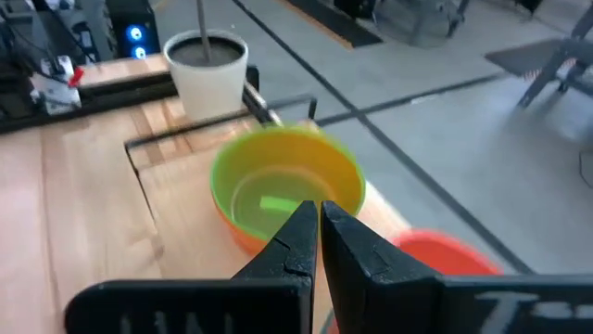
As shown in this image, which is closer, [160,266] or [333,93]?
[160,266]

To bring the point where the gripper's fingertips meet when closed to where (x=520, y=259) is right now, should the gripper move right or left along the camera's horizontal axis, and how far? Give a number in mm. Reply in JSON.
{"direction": "right", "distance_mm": 1073}

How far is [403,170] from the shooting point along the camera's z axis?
1.79 metres

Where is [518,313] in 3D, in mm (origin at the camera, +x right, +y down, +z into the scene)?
(27, 18, 36)

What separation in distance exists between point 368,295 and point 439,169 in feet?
6.44

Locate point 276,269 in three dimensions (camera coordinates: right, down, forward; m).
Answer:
(-0.004, 0.021, 0.061)

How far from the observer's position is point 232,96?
0.51 meters

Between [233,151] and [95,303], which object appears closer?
[95,303]

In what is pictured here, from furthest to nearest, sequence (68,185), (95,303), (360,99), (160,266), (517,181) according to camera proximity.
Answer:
1. (360,99)
2. (517,181)
3. (68,185)
4. (160,266)
5. (95,303)

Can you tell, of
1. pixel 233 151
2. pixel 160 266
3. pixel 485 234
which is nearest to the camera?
pixel 233 151

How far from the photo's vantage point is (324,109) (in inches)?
83.85

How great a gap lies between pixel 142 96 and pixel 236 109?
0.20 m

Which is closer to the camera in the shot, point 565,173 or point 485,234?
point 485,234

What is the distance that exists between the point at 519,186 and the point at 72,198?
2.15m

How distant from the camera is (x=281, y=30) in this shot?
3.03 meters

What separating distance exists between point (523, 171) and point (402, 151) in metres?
0.78

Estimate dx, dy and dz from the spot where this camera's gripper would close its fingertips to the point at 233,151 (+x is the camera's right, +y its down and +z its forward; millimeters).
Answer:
(-61, -31, 141)

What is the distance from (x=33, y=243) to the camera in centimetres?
37.7

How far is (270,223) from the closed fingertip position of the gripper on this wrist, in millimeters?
149

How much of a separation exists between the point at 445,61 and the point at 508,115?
0.86m

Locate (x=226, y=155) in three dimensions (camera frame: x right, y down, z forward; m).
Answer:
(-0.055, -0.009, 0.243)

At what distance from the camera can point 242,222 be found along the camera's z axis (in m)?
0.24

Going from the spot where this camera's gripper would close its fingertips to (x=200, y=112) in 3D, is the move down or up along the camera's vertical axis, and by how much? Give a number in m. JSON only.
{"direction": "up", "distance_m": 0.111}

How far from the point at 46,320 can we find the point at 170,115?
0.37 metres

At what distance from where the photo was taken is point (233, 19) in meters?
3.12

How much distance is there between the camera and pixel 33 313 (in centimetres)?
32.4

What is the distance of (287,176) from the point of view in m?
0.28
